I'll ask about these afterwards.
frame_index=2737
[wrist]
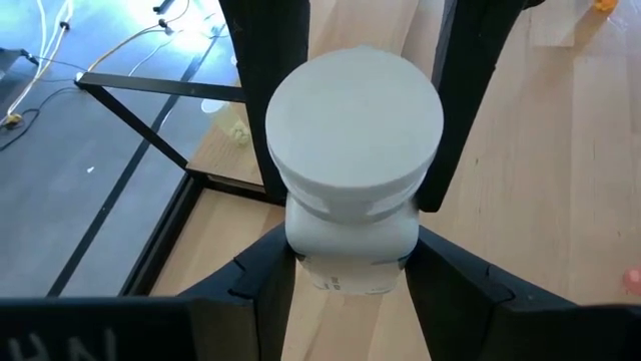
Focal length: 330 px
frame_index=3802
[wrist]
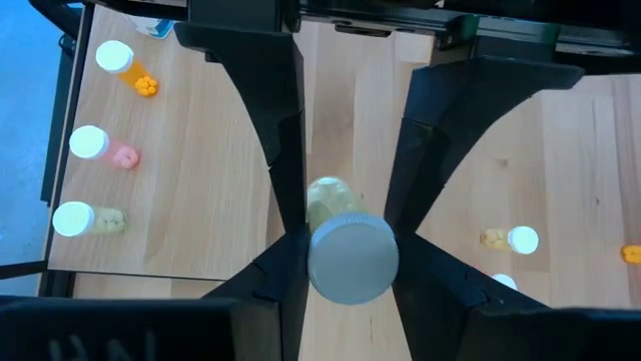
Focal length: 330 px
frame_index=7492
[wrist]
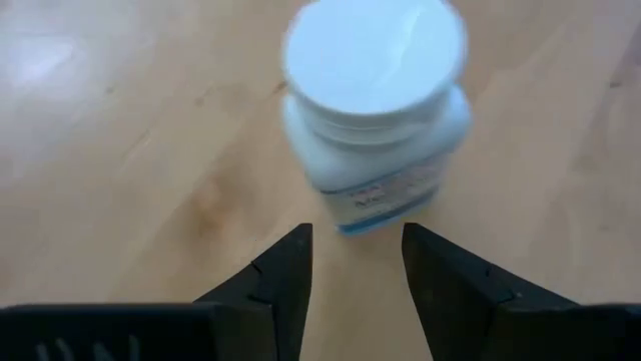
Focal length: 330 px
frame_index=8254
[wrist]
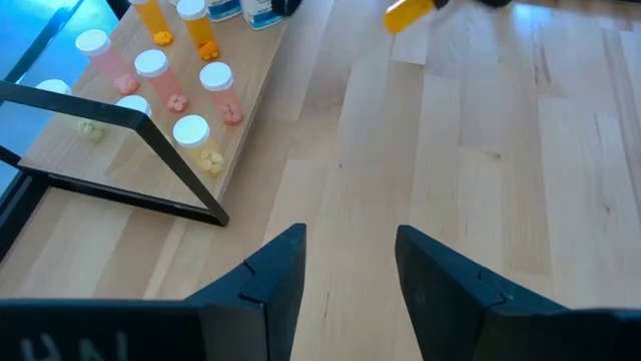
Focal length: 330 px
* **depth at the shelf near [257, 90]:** 0.35 metres
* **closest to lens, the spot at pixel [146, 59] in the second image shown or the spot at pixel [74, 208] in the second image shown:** the spot at pixel [74, 208] in the second image shown
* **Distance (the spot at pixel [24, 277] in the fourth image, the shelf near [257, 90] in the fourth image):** 0.29 metres
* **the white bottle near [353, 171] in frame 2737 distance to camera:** 0.06 metres
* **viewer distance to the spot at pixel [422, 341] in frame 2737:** 0.27 metres
